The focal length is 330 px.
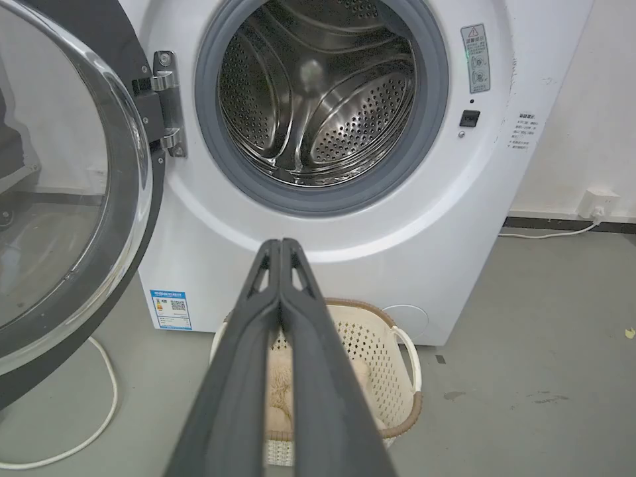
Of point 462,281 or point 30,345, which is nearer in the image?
point 30,345

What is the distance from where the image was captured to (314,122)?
79.1cm

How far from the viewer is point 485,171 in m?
0.47

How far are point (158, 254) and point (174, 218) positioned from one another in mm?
84

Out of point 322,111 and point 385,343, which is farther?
point 322,111

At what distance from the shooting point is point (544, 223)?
46.40 inches

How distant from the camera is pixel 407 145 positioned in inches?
19.07

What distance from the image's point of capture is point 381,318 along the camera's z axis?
591mm

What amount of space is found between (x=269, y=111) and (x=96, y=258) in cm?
56.4

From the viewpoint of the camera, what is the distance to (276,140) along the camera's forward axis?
81.6cm

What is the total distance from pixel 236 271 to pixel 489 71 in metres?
0.48

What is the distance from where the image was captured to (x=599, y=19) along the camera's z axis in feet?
2.74

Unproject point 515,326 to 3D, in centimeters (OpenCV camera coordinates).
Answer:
(46.7, 21.0, 81.0)

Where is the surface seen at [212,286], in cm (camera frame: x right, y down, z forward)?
(-19.6, 9.0, 59.0)

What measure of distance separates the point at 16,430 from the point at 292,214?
0.60 meters

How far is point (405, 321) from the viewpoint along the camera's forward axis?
65.2 cm

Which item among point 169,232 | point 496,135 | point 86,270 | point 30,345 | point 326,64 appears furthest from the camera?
point 326,64
